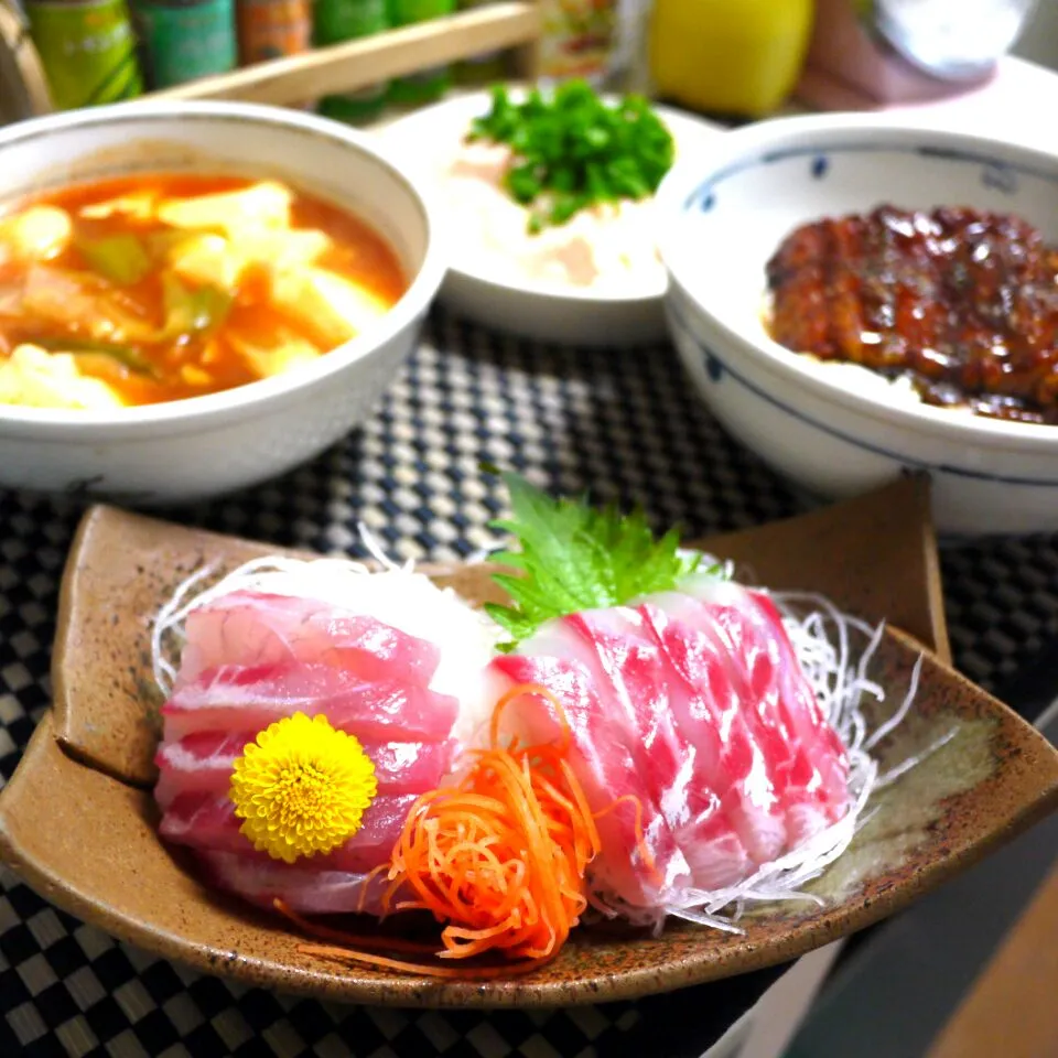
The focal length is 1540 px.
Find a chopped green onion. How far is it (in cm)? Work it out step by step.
Position in the image: (575, 149)
Edge pixels: (467, 138), (672, 155)
Span in pixels = √((672 - 467)² + (155 - 138)²) = 206 px
Physical span ≈ 7.4 cm
Distance from the camera = focal length · physical span / span in pixels = 1540 · 7.4 / 206 = 55.3 cm
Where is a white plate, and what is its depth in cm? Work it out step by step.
Position in the image: (528, 292)
Edge pixels: (389, 123), (657, 338)
Span in pixels = √((657 - 389)² + (338 - 123)²) = 344 px
Physical span ≈ 11.2 cm
Distance from the camera = focal length · physical span / span in pixels = 1540 · 11.2 / 344 = 50.1 cm
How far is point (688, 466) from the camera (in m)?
0.466
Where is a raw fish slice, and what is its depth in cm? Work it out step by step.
Position in the image: (225, 747)
Edge pixels: (159, 765), (450, 763)
Span in pixels = √((450 - 159)² + (765 - 763)²) = 291 px
Physical span ≈ 6.3 cm
Distance from the camera = focal length · physical span / span in pixels = 1540 · 6.3 / 291 = 33.3 cm
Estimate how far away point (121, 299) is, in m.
0.429
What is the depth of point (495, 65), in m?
0.685
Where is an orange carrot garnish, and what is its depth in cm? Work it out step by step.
Position in the image: (490, 860)
Edge pixels: (388, 969), (573, 770)
Span in pixels = √((573 - 388)² + (969 - 770)²) = 272 px
Physical span ≈ 5.6 cm
Distance from the camera = focal length · physical span / span in pixels = 1540 · 5.6 / 272 = 31.7 cm
